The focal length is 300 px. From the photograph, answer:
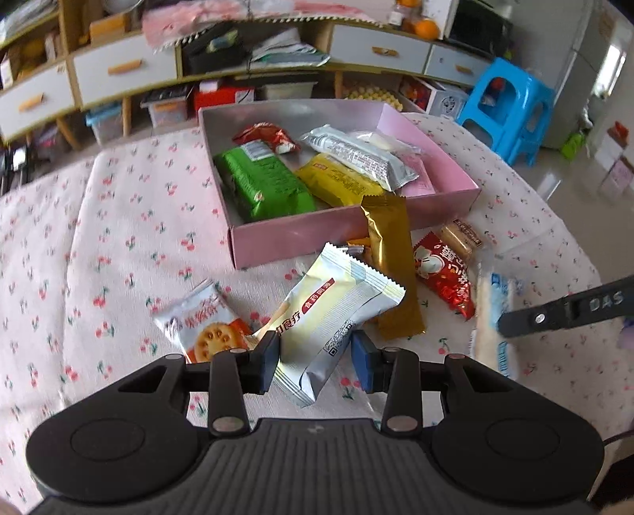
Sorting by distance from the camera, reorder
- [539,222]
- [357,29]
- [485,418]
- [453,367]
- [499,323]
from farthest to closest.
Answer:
[357,29], [539,222], [499,323], [453,367], [485,418]

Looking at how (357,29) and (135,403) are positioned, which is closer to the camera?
(135,403)

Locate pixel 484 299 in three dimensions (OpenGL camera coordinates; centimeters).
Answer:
(12.0, -2.1, -18.2)

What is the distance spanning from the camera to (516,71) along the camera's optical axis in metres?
0.811

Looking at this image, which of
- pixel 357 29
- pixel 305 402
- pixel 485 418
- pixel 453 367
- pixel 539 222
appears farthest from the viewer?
pixel 357 29

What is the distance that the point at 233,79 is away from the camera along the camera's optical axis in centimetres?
85.6

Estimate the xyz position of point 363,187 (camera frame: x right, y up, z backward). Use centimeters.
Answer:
(4.4, 7.3, -25.5)

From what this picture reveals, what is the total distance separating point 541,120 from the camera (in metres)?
0.970

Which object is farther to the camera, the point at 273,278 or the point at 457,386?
the point at 273,278

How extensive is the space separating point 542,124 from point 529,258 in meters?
1.320

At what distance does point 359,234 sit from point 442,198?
0.084m

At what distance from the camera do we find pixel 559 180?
1189 mm

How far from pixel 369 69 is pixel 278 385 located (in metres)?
1.209

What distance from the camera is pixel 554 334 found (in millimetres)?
214

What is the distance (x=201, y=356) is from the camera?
161 mm

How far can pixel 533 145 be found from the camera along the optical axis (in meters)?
1.028

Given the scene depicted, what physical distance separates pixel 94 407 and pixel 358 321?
0.119 metres

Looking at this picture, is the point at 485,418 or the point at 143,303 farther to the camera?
the point at 143,303

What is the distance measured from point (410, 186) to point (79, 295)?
0.308 metres

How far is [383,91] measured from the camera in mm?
1225

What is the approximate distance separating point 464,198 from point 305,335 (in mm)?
214

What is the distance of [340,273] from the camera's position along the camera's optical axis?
0.155 metres

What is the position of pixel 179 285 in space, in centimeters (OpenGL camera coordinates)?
(-9.7, -1.2, -19.8)
